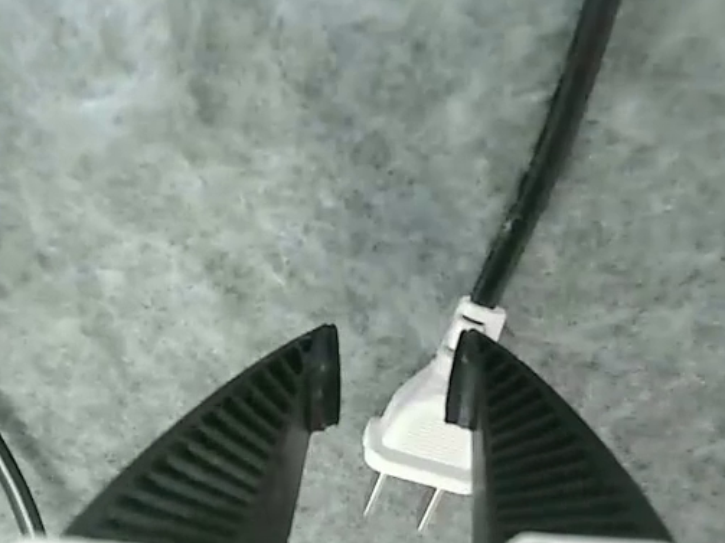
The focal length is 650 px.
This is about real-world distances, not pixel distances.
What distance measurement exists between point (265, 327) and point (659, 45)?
0.088 m

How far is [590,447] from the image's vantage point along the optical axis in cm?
9.4

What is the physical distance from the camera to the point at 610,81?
0.347 ft

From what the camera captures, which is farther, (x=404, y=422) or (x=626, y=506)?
(x=404, y=422)

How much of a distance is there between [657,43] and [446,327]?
0.209 ft

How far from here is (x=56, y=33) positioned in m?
0.109

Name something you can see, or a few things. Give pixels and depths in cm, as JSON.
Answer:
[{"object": "white two-prong plug", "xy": [425, 429], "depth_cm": 13.3}, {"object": "carpet", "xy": [209, 117], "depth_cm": 11.3}]

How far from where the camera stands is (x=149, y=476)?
91mm

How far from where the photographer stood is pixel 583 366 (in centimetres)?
13.2

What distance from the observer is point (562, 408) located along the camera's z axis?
0.336 feet

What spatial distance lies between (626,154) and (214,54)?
0.073 meters

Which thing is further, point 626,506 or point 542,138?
point 542,138

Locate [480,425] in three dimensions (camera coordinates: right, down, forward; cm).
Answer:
(1.9, 2.4, 10.2)

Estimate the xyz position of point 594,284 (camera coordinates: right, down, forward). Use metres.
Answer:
(0.045, 0.003, 0.123)

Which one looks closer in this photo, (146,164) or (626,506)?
(626,506)

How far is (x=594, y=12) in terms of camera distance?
100mm

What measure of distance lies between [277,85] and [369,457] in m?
0.075

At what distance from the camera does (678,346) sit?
0.421ft
